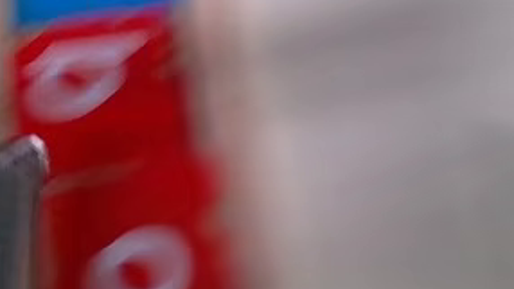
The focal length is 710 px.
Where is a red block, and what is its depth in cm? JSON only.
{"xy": [135, 252], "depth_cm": 11.6}
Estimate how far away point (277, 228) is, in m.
0.125
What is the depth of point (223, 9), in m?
0.141
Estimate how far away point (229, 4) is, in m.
0.142
